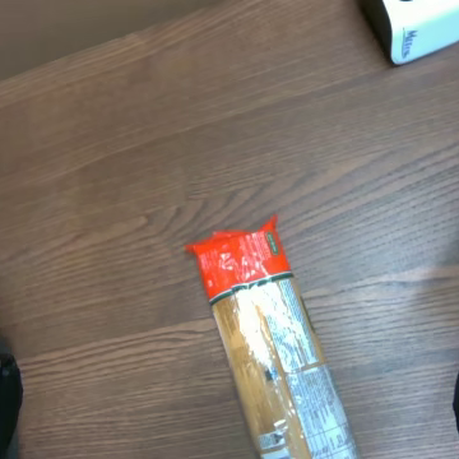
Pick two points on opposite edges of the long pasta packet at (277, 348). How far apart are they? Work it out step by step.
Real span ~ 7.9 cm
Edges: (230, 365), (315, 335)
Span in pixels = sqrt((315 - 230)**2 + (365 - 335)**2) = 90 px
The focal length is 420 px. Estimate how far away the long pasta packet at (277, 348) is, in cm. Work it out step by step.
Distance from the camera = focal length * real span / span in pixels = 420 * 7.9 / 90 = 36.9 cm
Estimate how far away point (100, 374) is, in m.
0.42
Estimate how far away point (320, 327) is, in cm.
38.2
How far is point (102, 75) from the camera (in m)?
0.53
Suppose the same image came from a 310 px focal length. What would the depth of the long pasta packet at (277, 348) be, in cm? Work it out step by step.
Distance from the camera = focal length * real span / span in pixels = 310 * 7.9 / 90 = 27.2 cm
